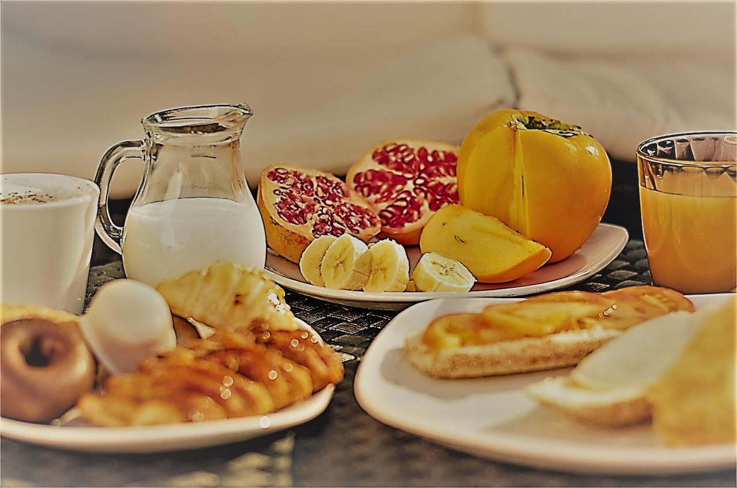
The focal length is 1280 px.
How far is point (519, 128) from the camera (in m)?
0.80
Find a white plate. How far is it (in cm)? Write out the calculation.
Location: (525, 285)
Opposite edges: (278, 282), (623, 247)
Size in the image = √((623 - 278)² + (282 - 247)²) = 347 px
Physical size ≈ 21.2 cm
Distance = focal length × physical size / size in the image = 1280 × 21.2 / 347 = 78.2 cm
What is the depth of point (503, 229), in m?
0.78
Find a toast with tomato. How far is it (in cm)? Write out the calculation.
Location: (535, 332)
Opposite edges: (407, 357), (687, 299)
Size in the image = √((687 - 407)² + (357 - 299)²) = 286 px
Physical size ≈ 13.7 cm
Distance = focal length × physical size / size in the image = 1280 × 13.7 / 286 = 61.3 cm
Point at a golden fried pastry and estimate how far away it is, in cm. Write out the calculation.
Location: (175, 393)
Opposite edges: (80, 399), (265, 387)
Size in the image = √((265 - 80)² + (399 - 387)²) = 185 px
Physical size ≈ 8.0 cm
Distance = focal length × physical size / size in the image = 1280 × 8.0 / 185 = 55.4 cm
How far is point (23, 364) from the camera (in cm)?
56.6
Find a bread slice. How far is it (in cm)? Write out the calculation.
Location: (506, 354)
Opposite edges: (412, 364), (620, 333)
Size in the image = √((620 - 412)² + (364 - 333)²) = 210 px
Physical size ≈ 9.9 cm
Distance = focal length × physical size / size in the image = 1280 × 9.9 / 210 = 60.3 cm
